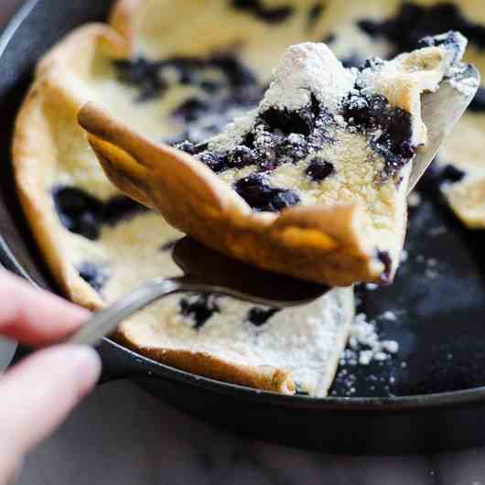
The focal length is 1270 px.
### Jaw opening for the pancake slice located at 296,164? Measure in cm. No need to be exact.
10 cm.

